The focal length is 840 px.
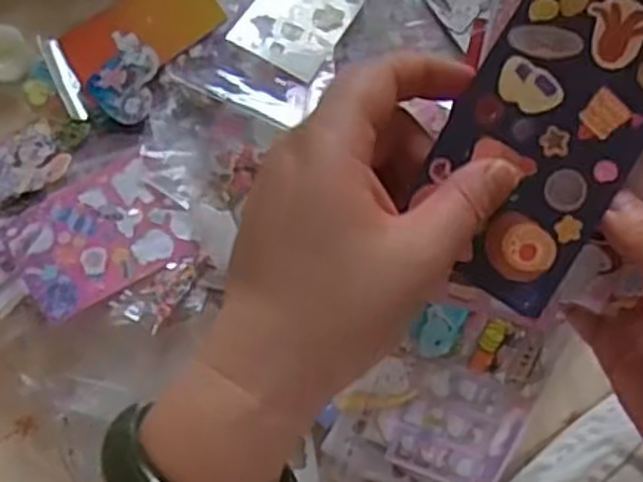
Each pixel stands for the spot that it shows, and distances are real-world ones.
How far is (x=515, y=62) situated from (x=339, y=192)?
92 millimetres

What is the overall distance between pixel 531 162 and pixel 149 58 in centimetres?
25.0

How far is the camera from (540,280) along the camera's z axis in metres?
0.305

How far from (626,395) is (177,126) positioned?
267mm

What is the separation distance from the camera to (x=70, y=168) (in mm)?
460

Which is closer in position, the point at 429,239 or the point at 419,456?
the point at 429,239

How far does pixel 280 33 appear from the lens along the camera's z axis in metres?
0.459

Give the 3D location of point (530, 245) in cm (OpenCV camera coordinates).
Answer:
(7.6, 0.2, 30.4)

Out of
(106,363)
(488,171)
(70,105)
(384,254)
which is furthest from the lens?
(70,105)

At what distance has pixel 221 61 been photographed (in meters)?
0.457

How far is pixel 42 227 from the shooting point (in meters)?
0.430

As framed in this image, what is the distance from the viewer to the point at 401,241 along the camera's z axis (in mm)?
263

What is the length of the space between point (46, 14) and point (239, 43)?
12.4cm

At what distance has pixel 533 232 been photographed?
30.5 centimetres

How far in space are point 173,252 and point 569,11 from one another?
8.92 inches

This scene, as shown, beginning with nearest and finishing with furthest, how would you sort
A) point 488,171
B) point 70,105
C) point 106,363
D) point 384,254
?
point 384,254 → point 488,171 → point 106,363 → point 70,105

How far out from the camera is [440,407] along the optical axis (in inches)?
17.04

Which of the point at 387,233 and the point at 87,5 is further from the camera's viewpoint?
the point at 87,5

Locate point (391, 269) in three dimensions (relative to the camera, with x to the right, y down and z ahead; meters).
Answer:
(0.022, 0.009, 0.262)

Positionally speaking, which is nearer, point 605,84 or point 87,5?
point 605,84

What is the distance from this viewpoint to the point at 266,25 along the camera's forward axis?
45.9cm

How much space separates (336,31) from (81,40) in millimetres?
148

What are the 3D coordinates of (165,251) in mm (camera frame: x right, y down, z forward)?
(-79, 5, 428)
